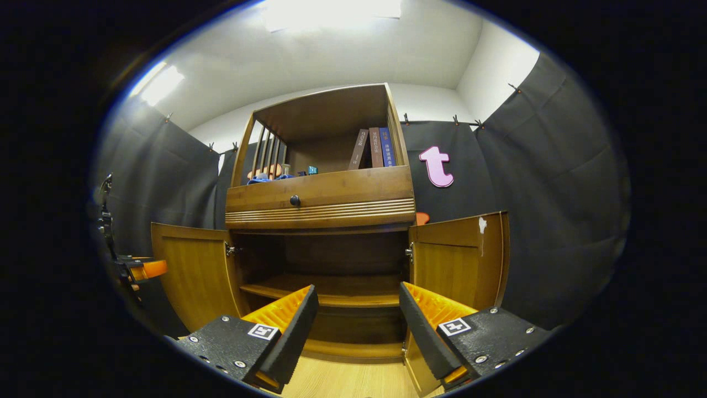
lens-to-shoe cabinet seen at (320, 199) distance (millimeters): 428
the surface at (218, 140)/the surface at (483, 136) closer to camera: surface at (483, 136)
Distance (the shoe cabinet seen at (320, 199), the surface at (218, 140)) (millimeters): 2760
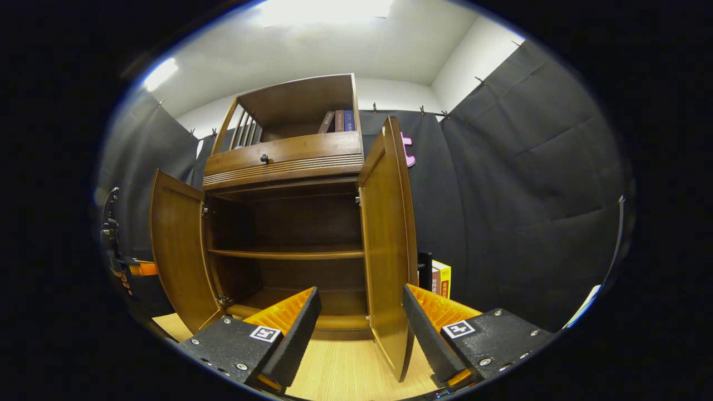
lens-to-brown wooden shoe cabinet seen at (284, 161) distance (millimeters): 476
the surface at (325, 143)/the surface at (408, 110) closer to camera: surface at (325, 143)
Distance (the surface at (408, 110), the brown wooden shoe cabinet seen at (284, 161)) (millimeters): 1217
